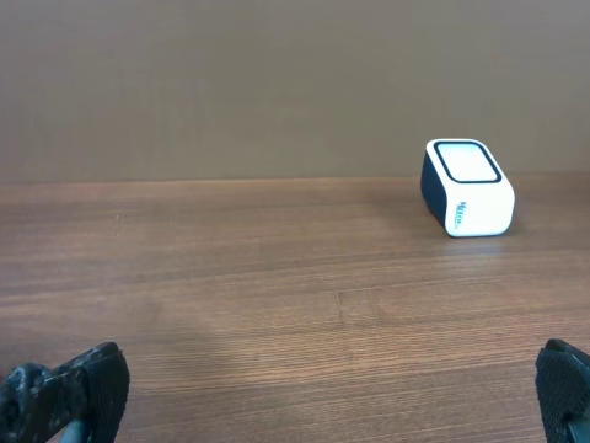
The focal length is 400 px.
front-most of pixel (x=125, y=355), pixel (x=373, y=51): pixel (x=125, y=355)
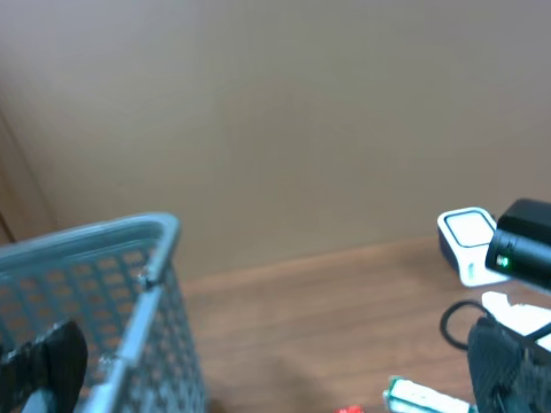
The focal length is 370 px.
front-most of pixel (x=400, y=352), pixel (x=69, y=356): pixel (x=69, y=356)
